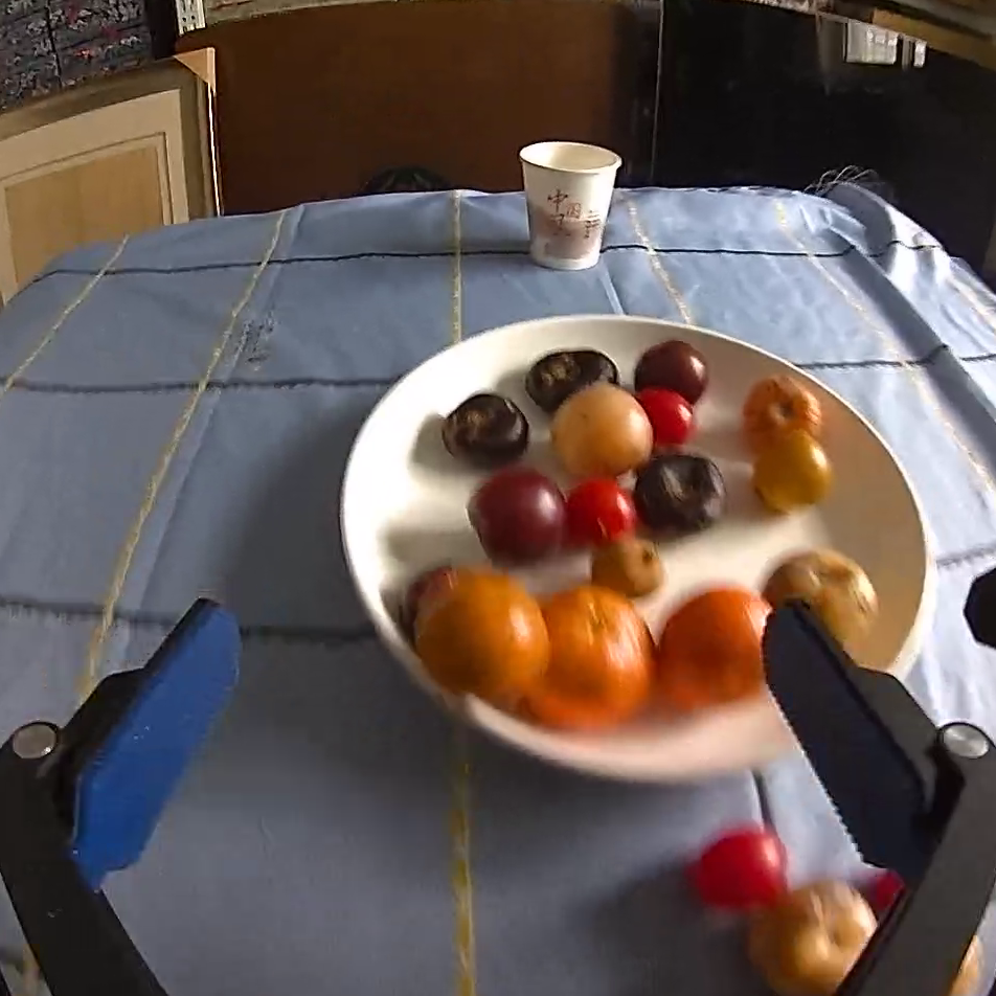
**Is the paper cup or the orange at (483, 636) bigger in real life?**
paper cup

**Toward the white plate at (394, 461): does the orange at (483, 636) go closer to the camera or farther from the camera?**
farther

**With the camera as the reference point, is the orange at (483, 636) farther or closer than the paper cup?**
closer

